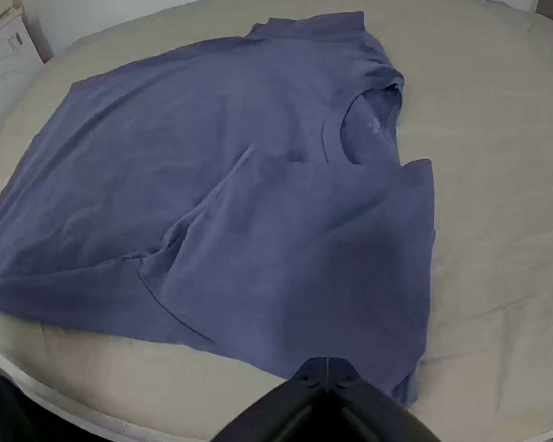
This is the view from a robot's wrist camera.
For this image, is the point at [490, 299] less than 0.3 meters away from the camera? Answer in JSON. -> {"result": true}
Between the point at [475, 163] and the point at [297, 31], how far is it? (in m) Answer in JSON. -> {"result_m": 0.36}
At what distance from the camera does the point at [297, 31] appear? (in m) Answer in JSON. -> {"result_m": 0.42}
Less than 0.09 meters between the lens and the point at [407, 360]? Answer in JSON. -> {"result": false}
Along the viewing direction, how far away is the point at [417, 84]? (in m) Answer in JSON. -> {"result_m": 0.32}
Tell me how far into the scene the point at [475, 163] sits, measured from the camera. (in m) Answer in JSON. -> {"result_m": 0.24}
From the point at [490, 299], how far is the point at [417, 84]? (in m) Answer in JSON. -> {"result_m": 0.28}
